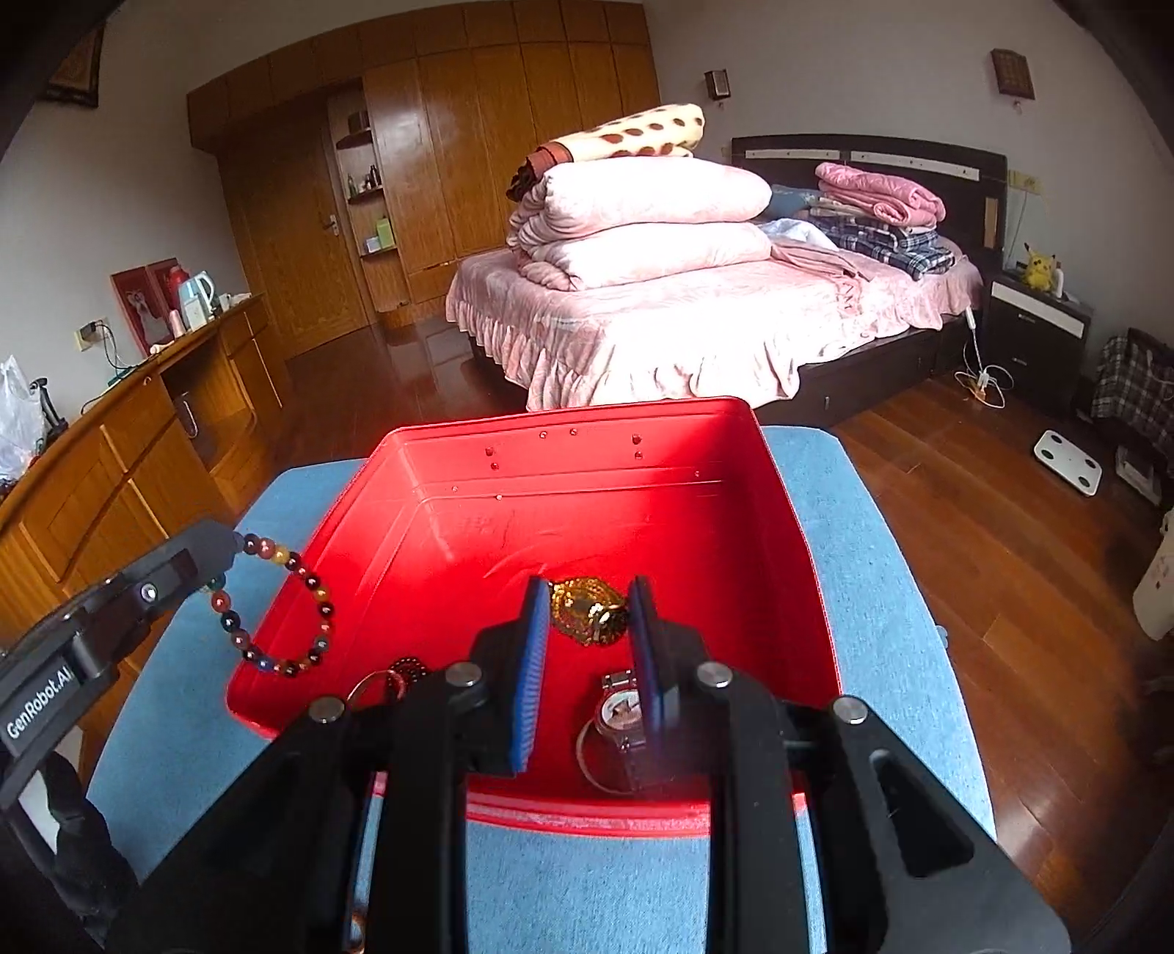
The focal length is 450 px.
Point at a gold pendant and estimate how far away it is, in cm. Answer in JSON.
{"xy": [588, 610], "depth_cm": 12.3}
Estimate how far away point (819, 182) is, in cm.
125.9
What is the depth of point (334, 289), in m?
3.050
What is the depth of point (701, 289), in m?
0.940
